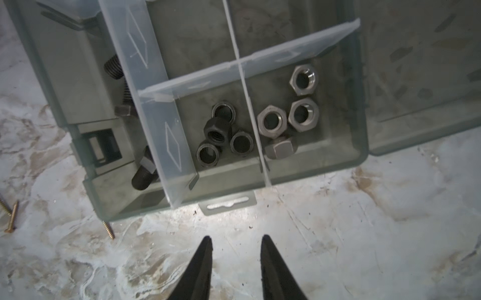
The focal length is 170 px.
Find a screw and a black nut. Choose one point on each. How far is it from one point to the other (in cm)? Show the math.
Screw: pixel (109, 228), depth ≈ 18.9 cm
Black nut: pixel (218, 129), depth ≈ 13.1 cm
Gap across the image ≈ 16.1 cm
Depth gap = 18.9 − 13.1 = 5.8 cm
Distance = √(gap across the image² + depth gap²) = √(16.1² + 5.8²) = 17.1 cm
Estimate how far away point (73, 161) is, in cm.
17.5
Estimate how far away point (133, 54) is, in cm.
10.5
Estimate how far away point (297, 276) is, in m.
0.187
